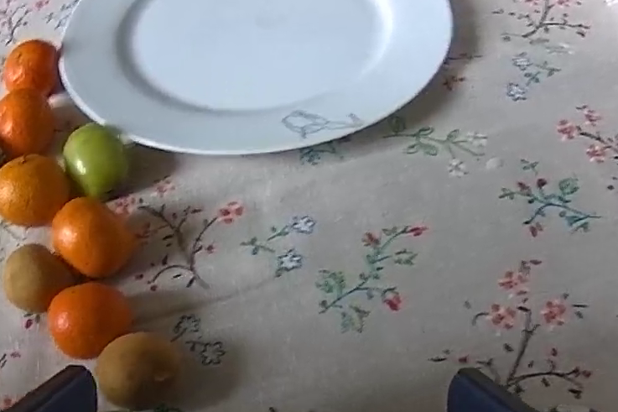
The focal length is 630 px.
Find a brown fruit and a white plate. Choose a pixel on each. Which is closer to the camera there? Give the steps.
Brown fruit: pixel (137, 367), depth ≈ 19.4 cm
White plate: pixel (240, 37), depth ≈ 31.6 cm
Depths: 19.4 < 31.6
Answer: brown fruit
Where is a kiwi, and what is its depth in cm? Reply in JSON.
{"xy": [35, 272], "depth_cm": 22.1}
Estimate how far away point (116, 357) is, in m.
0.196
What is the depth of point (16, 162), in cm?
24.8
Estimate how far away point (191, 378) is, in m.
0.214
